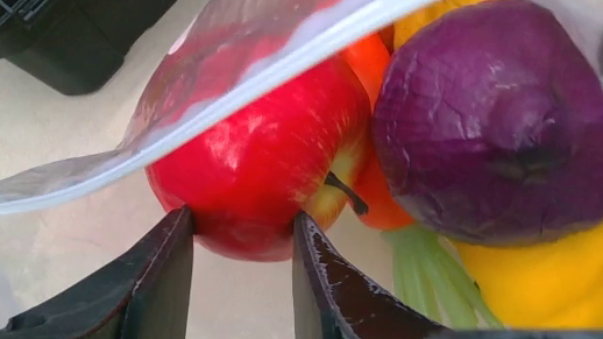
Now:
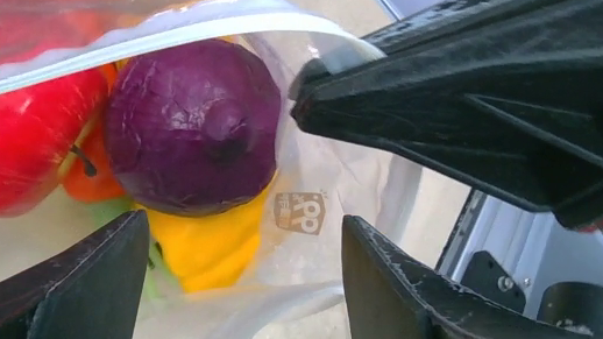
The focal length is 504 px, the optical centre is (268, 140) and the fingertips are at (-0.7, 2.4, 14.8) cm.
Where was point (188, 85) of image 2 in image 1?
[460, 75]
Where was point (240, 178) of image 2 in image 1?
[567, 195]
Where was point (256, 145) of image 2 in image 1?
[584, 146]
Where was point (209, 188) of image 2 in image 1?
[515, 212]
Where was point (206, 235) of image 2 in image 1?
[533, 272]
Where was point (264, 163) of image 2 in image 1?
out of view
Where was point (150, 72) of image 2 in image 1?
[411, 67]
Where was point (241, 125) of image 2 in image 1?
[547, 121]
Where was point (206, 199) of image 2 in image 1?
[515, 227]
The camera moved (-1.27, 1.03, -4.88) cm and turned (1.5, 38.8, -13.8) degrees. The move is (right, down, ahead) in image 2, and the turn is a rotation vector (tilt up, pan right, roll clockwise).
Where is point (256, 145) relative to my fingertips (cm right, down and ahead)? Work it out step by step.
Match in image 1: (584, 146)
Lens distortion: small
With the camera's turn undone = (584, 146) rotated by (-1.5, -38.8, 13.8) degrees = (201, 184)
Parallax in x = 201 - 256 = -55 px
Pixels from centre = 201 - 268 = -67 px
Depth = (focal length · move right - pixels from centre · move ahead) / parallax = (504 · (-1.27) - (-67) · (-4.88)) / (-55) = (-640.08 - 326.96) / (-55) = -967.04 / (-55) = 17.6 cm
Right of the camera = (x - centre x) · depth / focal length = (256 - 268) · 17.6 / 504 = -0.4 cm
Down from the camera = (y - centre y) · depth / focal length = (145 - 140) · 17.6 / 504 = 0.2 cm
From the fingertips = (right, down, depth) - fingertips = (-0.4, 0.2, 17.6) - (-0.7, 2.4, 14.8) = (0.3, -2.2, 2.8) cm
Between the fingers? no
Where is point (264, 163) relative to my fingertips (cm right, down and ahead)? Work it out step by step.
Match in image 1: out of view, so can't triangulate
Depth ≈ 19.1 cm
Right of the camera = (x - centre x) · depth / focal length = (264 - 268) · 19.1 / 504 = -0.2 cm
Down from the camera = (y - centre y) · depth / focal length = (163 - 140) · 19.1 / 504 = 0.9 cm
From the fingertips = (right, down, depth) - fingertips = (-0.2, 0.9, 19.1) - (-0.7, 2.4, 14.8) = (0.5, -1.5, 4.3) cm
Between the fingers? no
